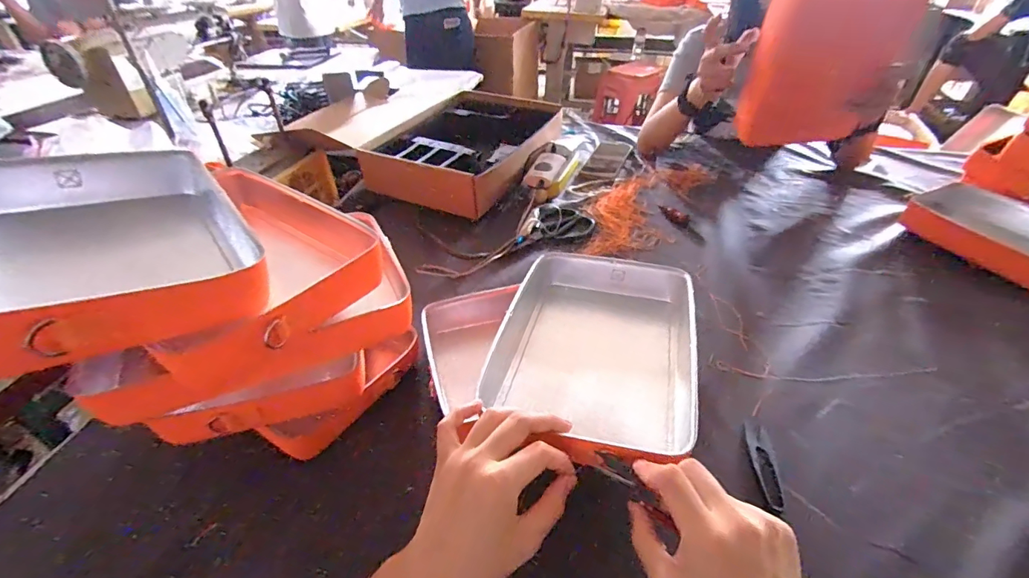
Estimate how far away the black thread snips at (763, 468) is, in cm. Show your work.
Endpoints: (750, 421), (780, 514)
True size ≈ 9.5 cm
Size in the image = √((780 − 750)² + (514 − 421)²) = 98 px
Focal length ≈ 450 px
Distance = focal length × true size ÷ size in the image = 450 × 9.5 ÷ 98 = 43.6 cm
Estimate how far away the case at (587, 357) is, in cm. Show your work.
Endpoints: (479, 375), (697, 374)
True size ≈ 22.8 cm
Size in the image = √((697 − 479)² + (375 − 374)²) = 218 px
Distance = focal length × true size ÷ size in the image = 450 × 22.8 ÷ 218 = 47.1 cm
